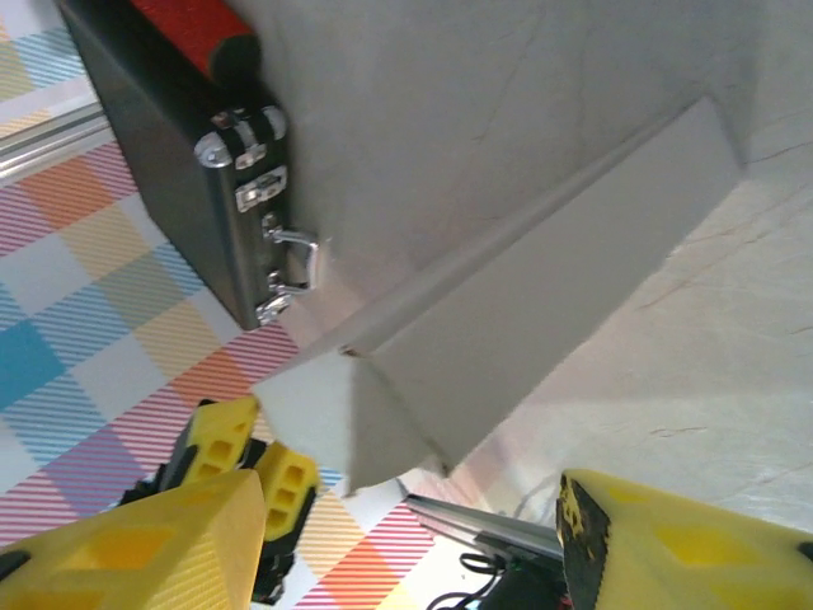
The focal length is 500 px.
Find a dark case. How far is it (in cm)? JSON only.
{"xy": [201, 145], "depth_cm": 30.4}
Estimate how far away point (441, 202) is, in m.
0.265
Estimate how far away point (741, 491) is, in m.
0.221
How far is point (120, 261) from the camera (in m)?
0.703
